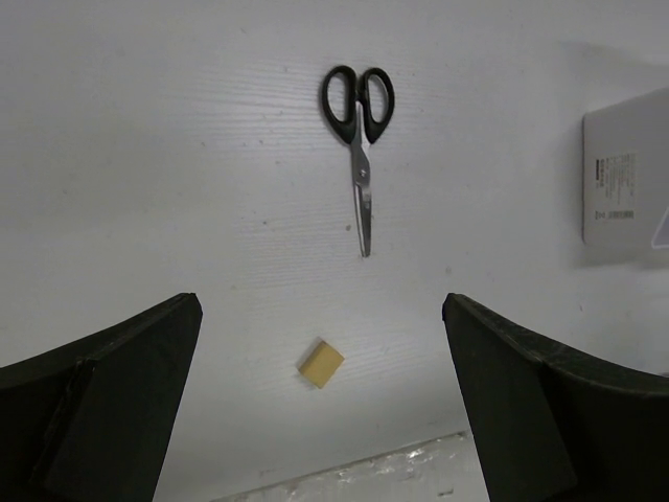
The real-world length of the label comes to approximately 0.06 m.
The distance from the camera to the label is 0.39 m.
